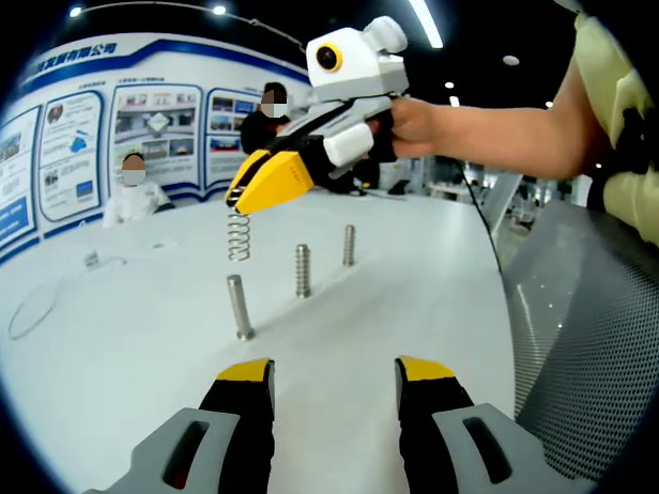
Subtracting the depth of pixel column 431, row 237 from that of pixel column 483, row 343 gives -324 mm.
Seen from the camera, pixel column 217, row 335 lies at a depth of 175 mm.
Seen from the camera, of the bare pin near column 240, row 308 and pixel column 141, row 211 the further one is pixel column 141, row 211.
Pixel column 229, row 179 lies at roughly 2280 mm from the camera.
